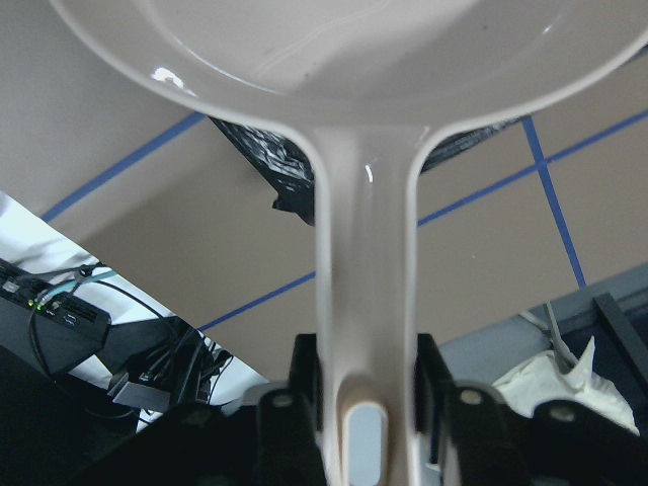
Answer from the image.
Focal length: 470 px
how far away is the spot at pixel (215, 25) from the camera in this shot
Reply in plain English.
The depth is 7.5 inches.
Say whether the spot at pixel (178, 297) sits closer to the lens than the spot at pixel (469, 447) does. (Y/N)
N
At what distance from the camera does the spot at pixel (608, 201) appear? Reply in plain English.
About 21.5 inches.
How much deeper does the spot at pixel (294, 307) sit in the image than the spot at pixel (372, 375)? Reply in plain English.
Roughly 18.8 inches farther from the camera.
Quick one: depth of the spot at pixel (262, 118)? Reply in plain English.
It's about 5.9 inches away.
